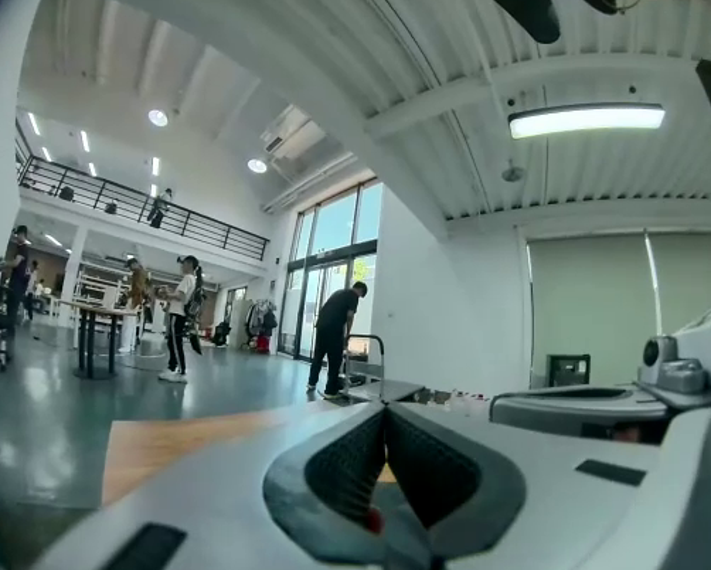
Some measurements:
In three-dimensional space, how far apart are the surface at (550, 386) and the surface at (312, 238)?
~19 feet.
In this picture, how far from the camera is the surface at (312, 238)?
~19 feet.
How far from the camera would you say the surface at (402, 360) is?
~10 feet.
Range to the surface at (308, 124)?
~14 feet.
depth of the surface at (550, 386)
~5 feet.
